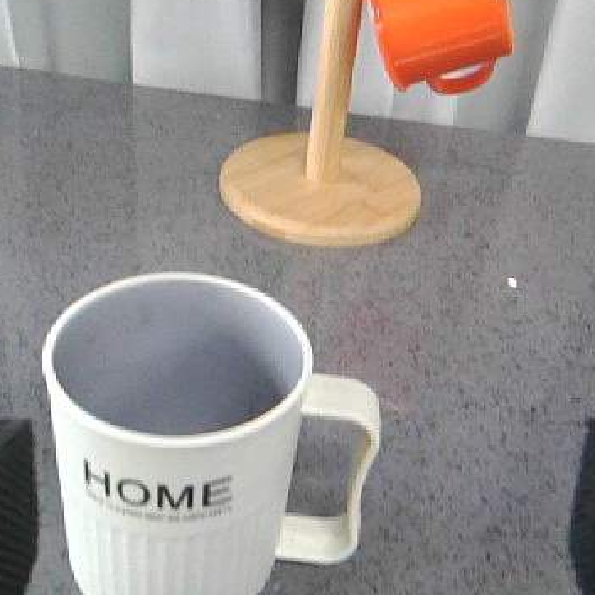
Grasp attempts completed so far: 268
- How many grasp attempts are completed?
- 268 grasp attempts have been completed.
- How far apart sideways are the gripper tips and the cup at 186,442, and in what direction in mm? No need to be exact. Tell me briefly.
- Around 37 millimeters to the left.
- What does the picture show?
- A white mug with a handle stands on a speckled grey surface, with an orange mug hanging from a wooden stand behind it.
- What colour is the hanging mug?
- Bright orange.
- How far to go forward till I'm level with the cup at 186,442 in mm? No need to be exact. Tell me briefly.
- It's 99 millimeters.
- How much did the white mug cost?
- I can't tell its price from the photo.
